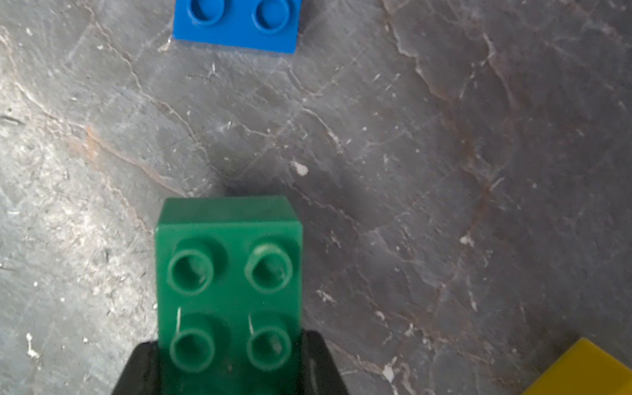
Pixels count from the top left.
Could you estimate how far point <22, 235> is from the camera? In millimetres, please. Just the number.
115
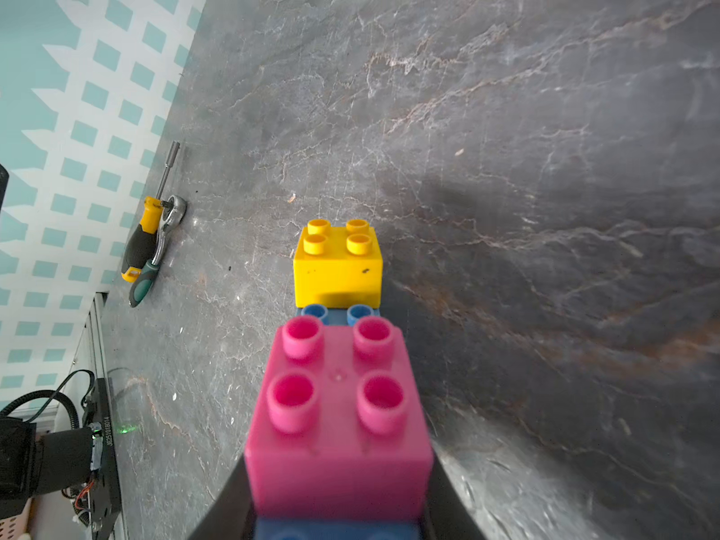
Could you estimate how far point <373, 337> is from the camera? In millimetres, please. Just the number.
76
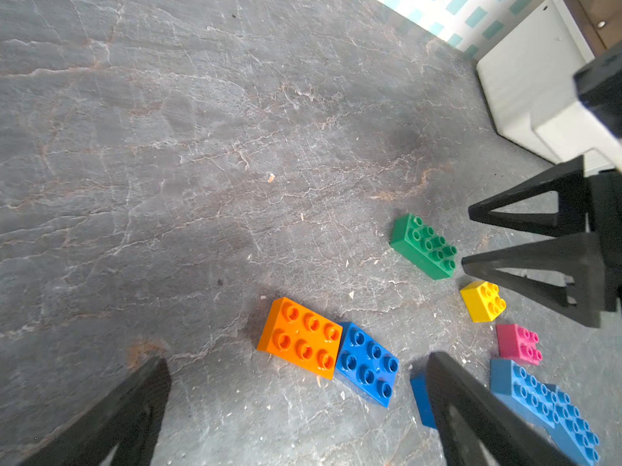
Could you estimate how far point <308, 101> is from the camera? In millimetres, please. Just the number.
263
